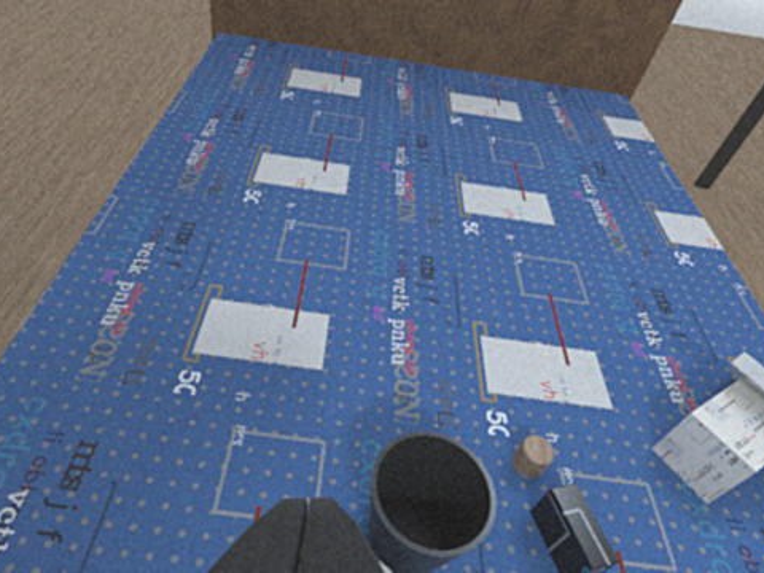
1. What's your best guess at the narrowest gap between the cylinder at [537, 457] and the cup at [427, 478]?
About 73 millimeters
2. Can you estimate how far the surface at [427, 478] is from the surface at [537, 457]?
About 90 millimeters
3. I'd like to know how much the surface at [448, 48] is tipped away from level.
About 90°
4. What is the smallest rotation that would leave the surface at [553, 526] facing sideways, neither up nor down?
About 0°
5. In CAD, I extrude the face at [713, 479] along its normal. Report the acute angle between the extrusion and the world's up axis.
About 90°
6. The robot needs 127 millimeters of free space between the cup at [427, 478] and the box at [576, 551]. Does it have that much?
No
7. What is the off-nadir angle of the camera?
About 45°
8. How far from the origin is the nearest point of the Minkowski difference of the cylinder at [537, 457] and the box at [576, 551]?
About 21 millimeters
